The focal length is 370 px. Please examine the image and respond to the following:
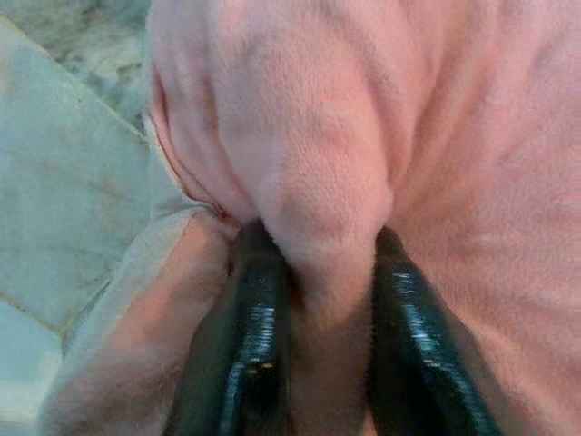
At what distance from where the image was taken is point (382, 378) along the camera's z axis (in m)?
0.067

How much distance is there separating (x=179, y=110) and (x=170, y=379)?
6.8 cm

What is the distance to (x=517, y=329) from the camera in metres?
0.083

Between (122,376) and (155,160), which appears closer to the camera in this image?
(122,376)

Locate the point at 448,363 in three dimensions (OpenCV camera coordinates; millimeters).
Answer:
(24, 23, 57)

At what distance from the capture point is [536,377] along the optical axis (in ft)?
0.258

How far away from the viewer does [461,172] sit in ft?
0.309

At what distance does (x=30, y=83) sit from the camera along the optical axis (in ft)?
1.277

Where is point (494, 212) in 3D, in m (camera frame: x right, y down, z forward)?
(0.051, -0.001, 0.093)

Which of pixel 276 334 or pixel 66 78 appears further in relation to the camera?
pixel 66 78

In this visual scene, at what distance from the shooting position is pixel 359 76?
0.237 feet

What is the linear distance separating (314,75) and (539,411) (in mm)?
81

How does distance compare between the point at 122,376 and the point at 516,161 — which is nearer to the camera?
the point at 122,376

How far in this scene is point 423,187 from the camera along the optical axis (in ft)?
0.309

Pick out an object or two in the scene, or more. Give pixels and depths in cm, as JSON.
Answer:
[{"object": "pink plush", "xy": [362, 136], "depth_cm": 7.1}]

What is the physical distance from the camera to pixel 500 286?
0.087 m

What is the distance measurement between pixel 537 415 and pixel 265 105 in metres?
0.082

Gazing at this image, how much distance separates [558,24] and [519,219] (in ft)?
0.168
